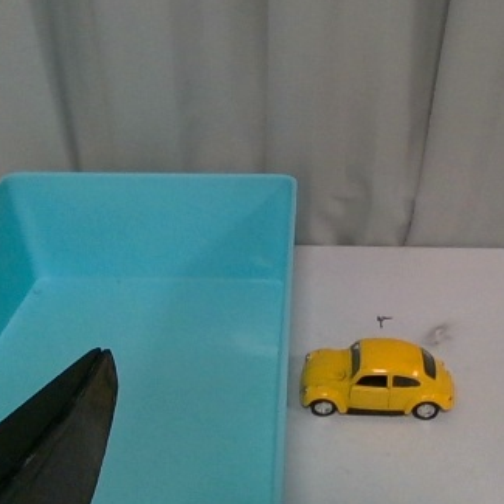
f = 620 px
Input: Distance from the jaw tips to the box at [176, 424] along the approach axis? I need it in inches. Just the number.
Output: 8
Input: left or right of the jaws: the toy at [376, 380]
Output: right
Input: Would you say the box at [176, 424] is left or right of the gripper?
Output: left
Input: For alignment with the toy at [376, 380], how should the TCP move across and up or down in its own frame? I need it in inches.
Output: right: 2; down: 9
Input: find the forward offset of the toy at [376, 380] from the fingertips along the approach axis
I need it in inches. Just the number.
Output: 9
